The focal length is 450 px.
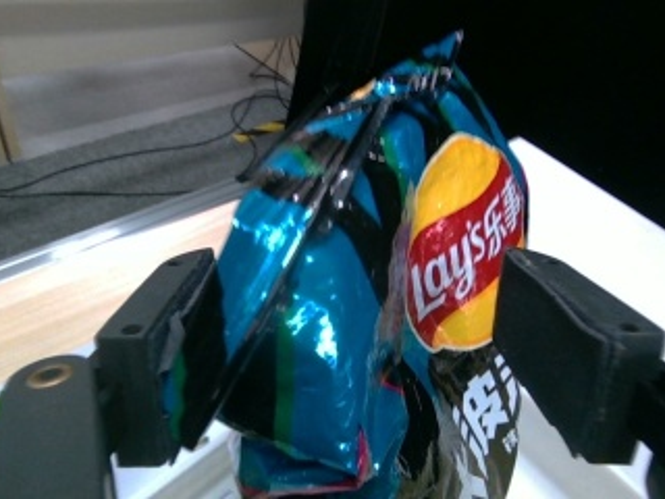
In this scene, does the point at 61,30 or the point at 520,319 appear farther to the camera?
the point at 61,30

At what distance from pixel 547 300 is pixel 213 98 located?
184.1 cm

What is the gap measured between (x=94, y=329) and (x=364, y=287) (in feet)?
0.752

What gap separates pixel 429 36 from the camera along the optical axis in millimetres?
1344

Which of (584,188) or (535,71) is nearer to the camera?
(584,188)

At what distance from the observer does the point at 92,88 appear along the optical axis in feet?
5.192

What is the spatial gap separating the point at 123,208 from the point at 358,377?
4.237 feet

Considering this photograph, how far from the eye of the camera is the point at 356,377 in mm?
84

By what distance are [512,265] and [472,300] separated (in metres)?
0.035

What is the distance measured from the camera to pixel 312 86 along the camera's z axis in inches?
55.14

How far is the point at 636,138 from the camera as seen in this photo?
1.065 meters

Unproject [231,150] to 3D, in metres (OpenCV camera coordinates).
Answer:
(-0.349, -0.341, 1.544)

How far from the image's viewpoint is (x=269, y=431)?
0.086m

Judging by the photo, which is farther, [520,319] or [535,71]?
[535,71]

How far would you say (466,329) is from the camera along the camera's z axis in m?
0.129

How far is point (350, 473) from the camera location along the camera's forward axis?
0.281ft

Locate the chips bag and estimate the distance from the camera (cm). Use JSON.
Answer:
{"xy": [352, 312], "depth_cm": 8.7}

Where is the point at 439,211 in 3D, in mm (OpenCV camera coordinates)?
(27, -10, 117)
